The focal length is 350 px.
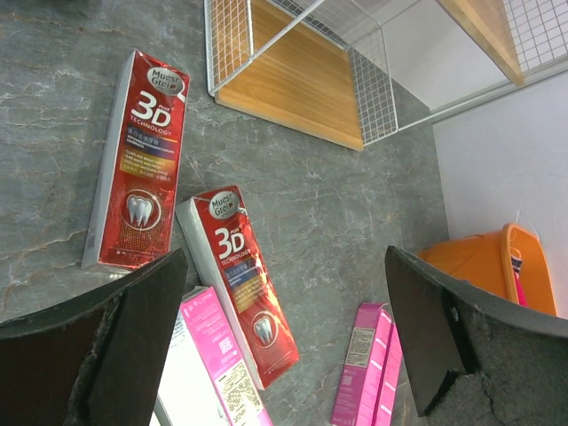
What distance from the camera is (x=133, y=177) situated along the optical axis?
28.6 cm

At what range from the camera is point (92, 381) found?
0.259ft

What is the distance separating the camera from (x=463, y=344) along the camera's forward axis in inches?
3.27

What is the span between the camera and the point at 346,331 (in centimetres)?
49.0

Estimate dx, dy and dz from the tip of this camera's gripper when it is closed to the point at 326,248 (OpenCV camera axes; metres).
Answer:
(0.054, 0.031, 0.346)

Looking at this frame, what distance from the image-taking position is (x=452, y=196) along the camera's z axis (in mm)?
862

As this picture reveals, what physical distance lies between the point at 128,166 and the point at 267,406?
0.285m

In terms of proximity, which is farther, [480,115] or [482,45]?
[480,115]

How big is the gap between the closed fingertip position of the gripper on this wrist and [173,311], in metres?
0.049

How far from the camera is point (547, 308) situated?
0.692m

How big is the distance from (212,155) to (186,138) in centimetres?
3.4

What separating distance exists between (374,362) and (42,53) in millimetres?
491

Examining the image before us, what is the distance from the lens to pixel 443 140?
2.948 feet

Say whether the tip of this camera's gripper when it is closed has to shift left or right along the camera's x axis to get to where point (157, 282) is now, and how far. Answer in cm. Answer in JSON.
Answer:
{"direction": "left", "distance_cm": 4.3}

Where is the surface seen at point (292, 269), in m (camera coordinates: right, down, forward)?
(0.004, 0.070, 0.442)

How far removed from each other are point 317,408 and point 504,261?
0.359m

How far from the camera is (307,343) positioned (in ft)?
1.422

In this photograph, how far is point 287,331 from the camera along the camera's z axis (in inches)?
14.33

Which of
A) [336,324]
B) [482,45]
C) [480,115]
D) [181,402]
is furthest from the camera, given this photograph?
[480,115]

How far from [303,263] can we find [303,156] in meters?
0.154

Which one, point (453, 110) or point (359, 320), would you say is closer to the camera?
point (359, 320)

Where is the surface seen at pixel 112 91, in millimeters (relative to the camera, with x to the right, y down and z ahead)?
(-167, -116, 327)

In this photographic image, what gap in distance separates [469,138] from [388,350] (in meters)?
0.610

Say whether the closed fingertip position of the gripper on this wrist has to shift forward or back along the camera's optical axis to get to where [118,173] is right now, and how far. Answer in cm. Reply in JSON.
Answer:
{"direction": "forward", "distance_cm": 12.5}

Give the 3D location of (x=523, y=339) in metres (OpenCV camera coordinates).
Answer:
(0.042, 0.023, 0.062)

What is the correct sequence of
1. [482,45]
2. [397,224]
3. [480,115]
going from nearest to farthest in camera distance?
[482,45], [397,224], [480,115]

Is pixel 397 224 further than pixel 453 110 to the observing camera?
No
